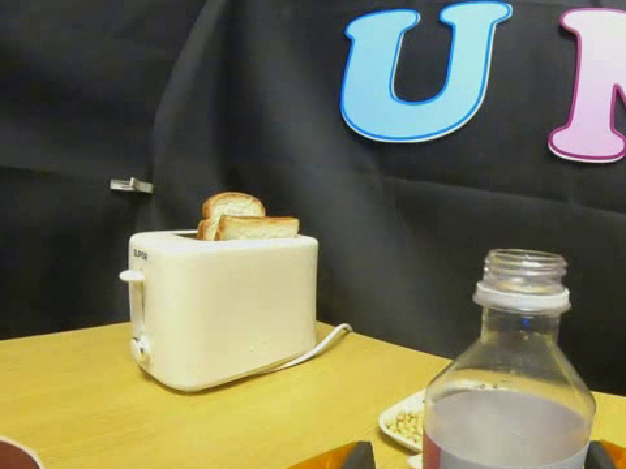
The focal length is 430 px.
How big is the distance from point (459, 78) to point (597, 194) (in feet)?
0.985

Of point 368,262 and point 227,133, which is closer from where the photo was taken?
point 368,262

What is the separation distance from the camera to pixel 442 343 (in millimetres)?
608

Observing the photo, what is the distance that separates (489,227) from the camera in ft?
1.852

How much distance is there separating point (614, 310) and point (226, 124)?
0.898 m

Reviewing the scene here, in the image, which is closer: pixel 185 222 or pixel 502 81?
pixel 502 81

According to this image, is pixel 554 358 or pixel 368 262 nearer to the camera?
pixel 554 358

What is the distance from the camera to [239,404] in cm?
39.1

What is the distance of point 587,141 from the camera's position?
475 mm

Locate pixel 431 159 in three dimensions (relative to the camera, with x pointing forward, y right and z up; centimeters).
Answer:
(62.9, 17.4, 13.3)

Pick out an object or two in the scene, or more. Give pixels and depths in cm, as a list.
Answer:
- toaster (224,308): 43.3 cm
- small dish (403,421): 29.9 cm
- bottle (505,442): 9.5 cm

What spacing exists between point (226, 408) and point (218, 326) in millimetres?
94

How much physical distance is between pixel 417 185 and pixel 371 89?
0.227 m

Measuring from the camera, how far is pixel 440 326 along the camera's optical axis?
612 millimetres

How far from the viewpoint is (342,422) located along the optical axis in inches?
12.98

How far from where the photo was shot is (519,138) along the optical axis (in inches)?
21.22

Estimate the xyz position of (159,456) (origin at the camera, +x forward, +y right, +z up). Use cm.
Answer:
(28.6, -14.4, -18.7)

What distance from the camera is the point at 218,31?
1.042 m
